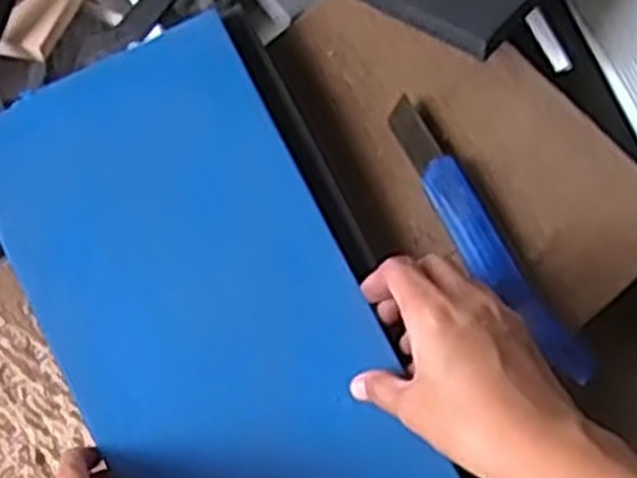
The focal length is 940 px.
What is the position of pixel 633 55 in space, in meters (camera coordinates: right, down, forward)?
(0.169, -0.097, 0.549)

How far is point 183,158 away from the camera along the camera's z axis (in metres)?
0.483

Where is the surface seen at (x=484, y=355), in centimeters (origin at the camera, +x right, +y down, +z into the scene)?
(6.6, 4.8, 39.1)

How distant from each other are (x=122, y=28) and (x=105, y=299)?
16.7 cm

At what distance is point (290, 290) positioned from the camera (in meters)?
0.468

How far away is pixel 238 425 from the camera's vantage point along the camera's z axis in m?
0.448

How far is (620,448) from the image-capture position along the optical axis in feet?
1.208

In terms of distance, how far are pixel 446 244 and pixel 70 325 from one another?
0.654 feet

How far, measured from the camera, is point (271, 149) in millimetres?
484

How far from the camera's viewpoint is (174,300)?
465 millimetres

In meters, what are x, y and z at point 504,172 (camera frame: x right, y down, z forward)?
(0.097, -0.034, 0.525)

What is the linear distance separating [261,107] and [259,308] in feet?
0.338

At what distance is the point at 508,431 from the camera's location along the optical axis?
37.3cm

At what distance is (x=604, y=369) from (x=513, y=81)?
17.6 cm

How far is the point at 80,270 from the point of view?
1.515 ft

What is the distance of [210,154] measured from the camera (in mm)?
484

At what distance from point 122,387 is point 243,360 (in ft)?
0.199

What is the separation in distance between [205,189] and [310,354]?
0.325ft
